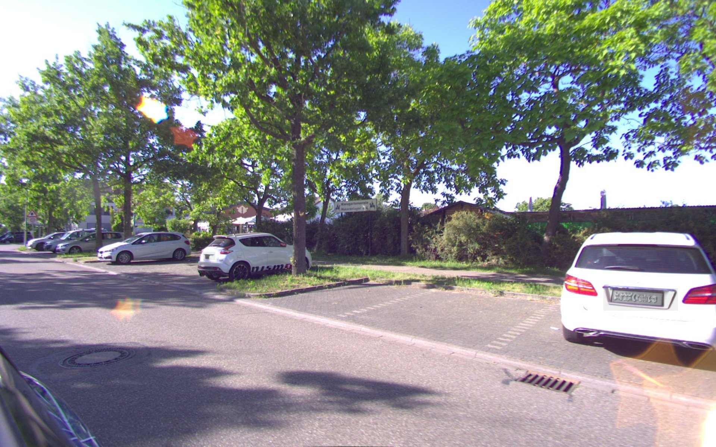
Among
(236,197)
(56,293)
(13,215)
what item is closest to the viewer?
(56,293)

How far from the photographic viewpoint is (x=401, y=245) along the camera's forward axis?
59.2 feet

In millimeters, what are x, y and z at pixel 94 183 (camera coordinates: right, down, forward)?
(-17428, -2567, 25101)

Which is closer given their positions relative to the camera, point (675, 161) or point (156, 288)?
point (156, 288)

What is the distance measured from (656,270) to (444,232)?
13035mm

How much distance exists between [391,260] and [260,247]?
7.41m

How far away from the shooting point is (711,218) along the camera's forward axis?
1095 cm

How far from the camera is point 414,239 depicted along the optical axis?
58.2 ft

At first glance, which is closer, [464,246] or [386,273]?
[386,273]

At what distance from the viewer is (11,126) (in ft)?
74.3

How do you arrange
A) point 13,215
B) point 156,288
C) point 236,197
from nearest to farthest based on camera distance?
1. point 156,288
2. point 236,197
3. point 13,215

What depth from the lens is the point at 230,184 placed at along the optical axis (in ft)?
92.9

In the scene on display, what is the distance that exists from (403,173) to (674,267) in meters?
11.3

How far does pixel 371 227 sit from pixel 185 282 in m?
9.89

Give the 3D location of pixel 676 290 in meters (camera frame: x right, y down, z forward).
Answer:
(3.71, 0.76, 4.26)

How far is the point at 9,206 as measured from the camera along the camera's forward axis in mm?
51396

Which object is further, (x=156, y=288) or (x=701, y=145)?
(x=701, y=145)

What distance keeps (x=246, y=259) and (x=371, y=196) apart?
40.5 feet

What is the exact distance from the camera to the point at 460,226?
15653 mm

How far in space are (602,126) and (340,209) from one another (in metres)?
13.4

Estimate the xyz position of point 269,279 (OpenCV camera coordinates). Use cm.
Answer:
(-244, 165, 1093)

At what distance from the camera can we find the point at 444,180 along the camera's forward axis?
22.3 metres

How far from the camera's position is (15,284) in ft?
36.9
